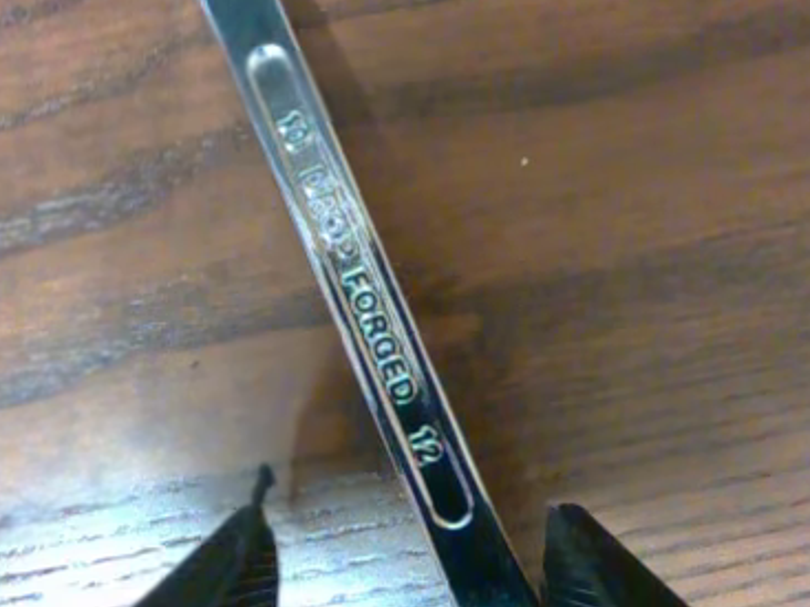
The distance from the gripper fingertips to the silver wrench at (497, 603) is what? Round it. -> The silver wrench at (497, 603) is 2 centimetres away.
